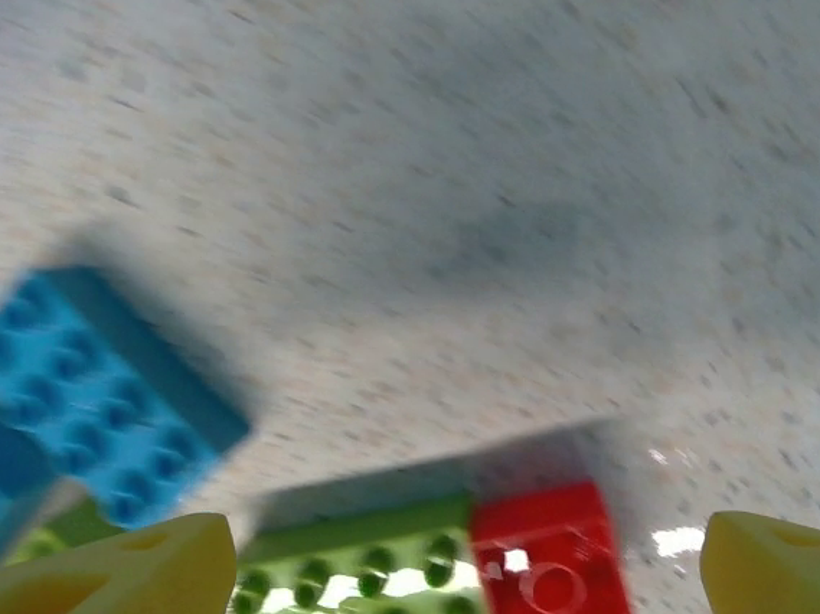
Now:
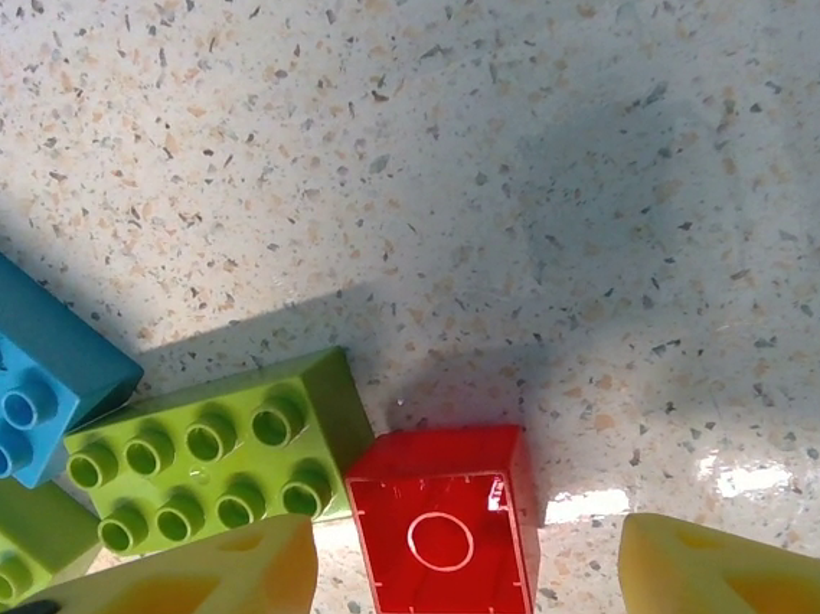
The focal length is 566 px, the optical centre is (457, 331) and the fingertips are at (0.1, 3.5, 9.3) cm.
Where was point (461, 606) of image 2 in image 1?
out of view
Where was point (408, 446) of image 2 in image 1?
[509, 513]
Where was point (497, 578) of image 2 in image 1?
out of view
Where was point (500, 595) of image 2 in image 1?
out of view
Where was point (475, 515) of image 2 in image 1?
[580, 561]
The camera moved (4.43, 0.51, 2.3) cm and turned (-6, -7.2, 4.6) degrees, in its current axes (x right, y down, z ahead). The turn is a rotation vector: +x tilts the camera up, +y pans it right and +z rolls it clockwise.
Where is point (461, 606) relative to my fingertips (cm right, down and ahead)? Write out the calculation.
Same point in image 1: out of view, so can't triangulate
Depth by eye ≈ 11.1 cm
Right of the camera = (x − centre x) × depth / focal length = (461 − 457) × 11.1 / 566 = 0.1 cm
Down from the camera = (y − centre y) × depth / focal length = (606 − 331) × 11.1 / 566 = 5.4 cm
Offset = (right, down, depth) − fingertips = (0.1, 5.4, 11.1) − (0.1, 3.5, 9.3) = (0.0, 1.9, 1.8) cm
Between the fingers? no
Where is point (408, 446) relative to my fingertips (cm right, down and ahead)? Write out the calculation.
Same point in image 1: (509, 513)
Lens distortion: small
With the camera's turn undone = (509, 513) rotated by (6, 7.2, -4.6) degrees = (592, 445)
Shift in x = 592 − 408 = 184 px
Pixels from centre = 592 − 457 = 135 px
Depth = (focal length × move right − pixels from centre × move ahead) / shift = (566 × 4.43 − 135 × 2.3) / 184 = (2507.38 − 310.5) / 184 = 2196.88 / 184 = 11.9 cm
Right of the camera = (x − centre x) × depth / focal length = (408 − 457) × 11.9 / 566 = -1.0 cm
Down from the camera = (y − centre y) × depth / focal length = (446 − 331) × 11.9 / 566 = 2.4 cm
Offset = (right, down, depth) − fingertips = (-1.0, 2.4, 11.9) − (0.1, 3.5, 9.3) = (-1.1, -1.1, 2.6) cm
Between the fingers? no
